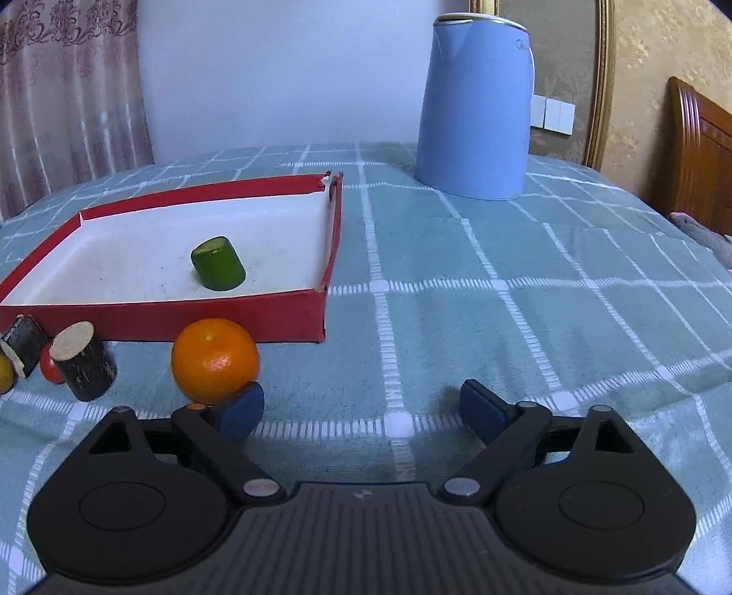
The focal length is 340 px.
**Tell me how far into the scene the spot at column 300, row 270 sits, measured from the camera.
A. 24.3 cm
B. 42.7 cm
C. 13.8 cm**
A

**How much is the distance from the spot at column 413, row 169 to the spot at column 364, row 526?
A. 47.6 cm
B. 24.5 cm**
A

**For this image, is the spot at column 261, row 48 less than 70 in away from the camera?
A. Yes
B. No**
A

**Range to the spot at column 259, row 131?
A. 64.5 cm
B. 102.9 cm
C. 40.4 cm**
B

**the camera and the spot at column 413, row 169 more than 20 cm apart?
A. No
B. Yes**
B

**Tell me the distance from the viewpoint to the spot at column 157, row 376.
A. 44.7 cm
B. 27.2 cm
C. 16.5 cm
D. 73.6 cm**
C

